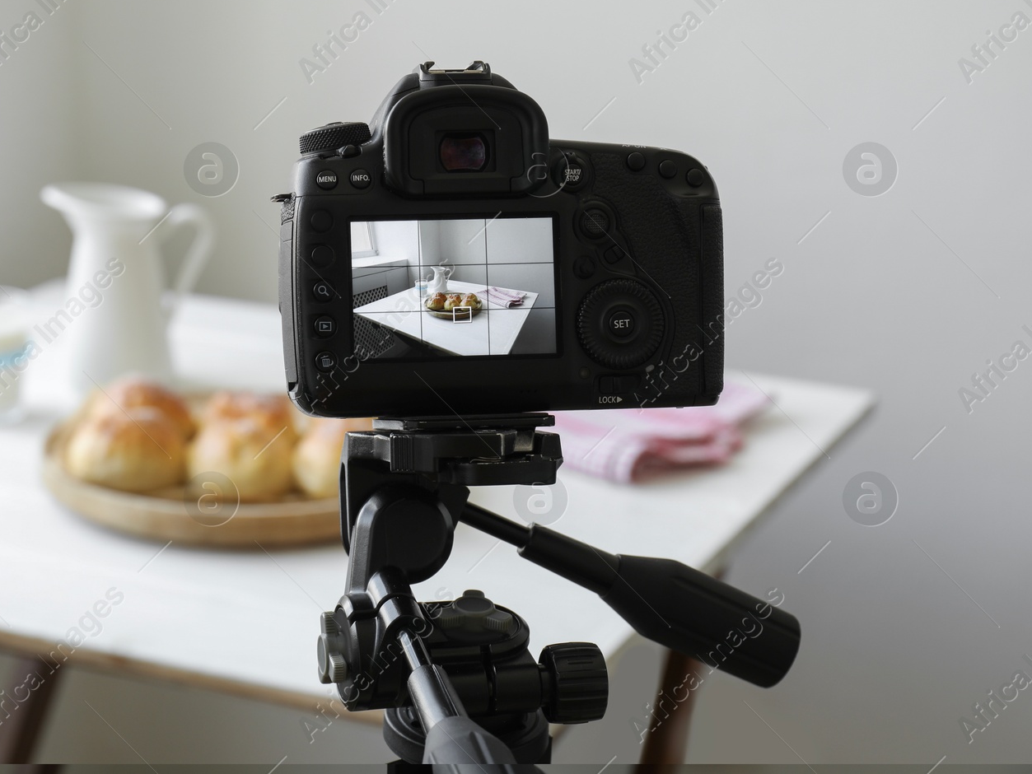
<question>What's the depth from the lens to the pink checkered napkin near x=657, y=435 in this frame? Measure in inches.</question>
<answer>56.3in</answer>
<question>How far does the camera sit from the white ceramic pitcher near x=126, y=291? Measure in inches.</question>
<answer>60.7in</answer>
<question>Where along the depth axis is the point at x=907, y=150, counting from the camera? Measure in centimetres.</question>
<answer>173.4cm</answer>
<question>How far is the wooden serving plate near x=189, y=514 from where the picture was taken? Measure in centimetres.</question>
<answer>128.3cm</answer>
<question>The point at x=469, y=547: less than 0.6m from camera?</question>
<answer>No</answer>
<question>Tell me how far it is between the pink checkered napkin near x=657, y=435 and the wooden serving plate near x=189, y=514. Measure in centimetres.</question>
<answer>39.1cm</answer>
